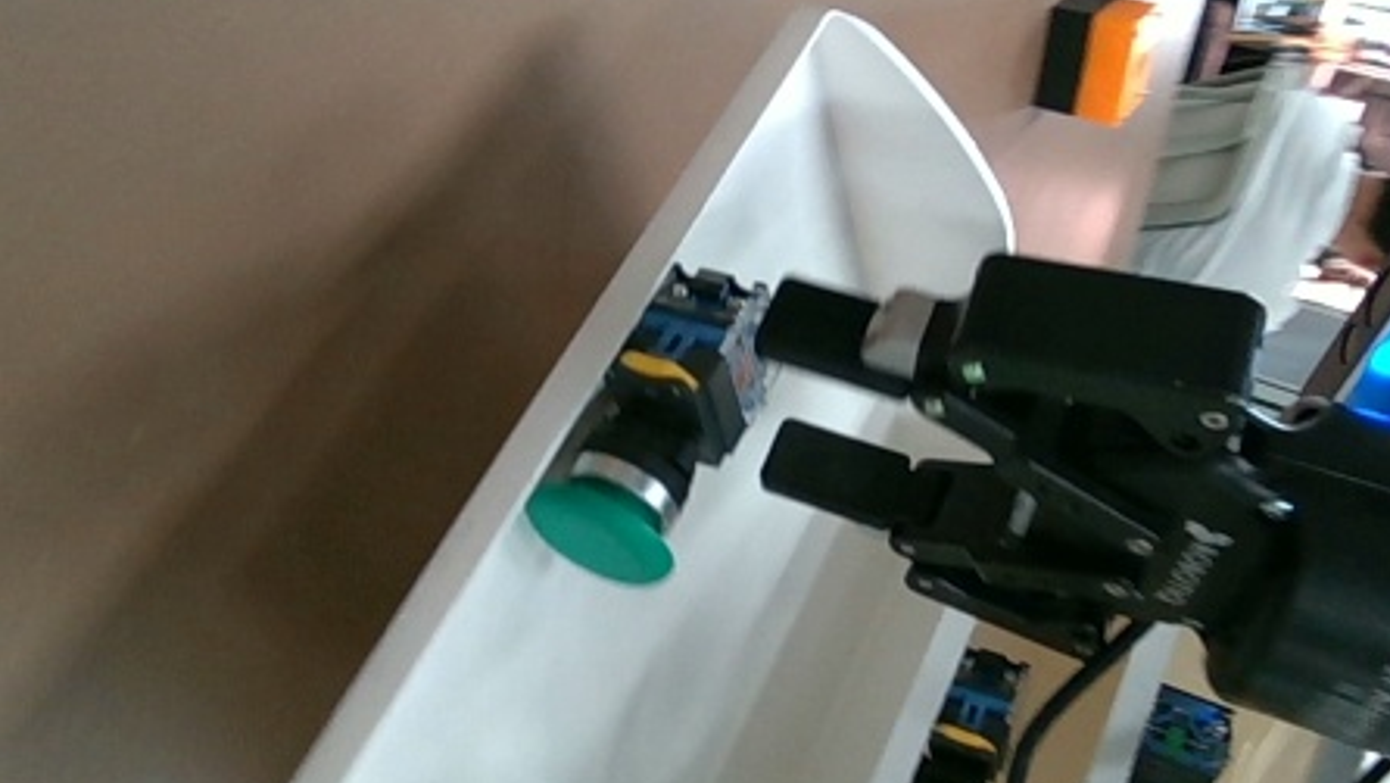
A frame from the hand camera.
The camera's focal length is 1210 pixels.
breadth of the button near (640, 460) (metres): 0.04
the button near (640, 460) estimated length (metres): 0.08
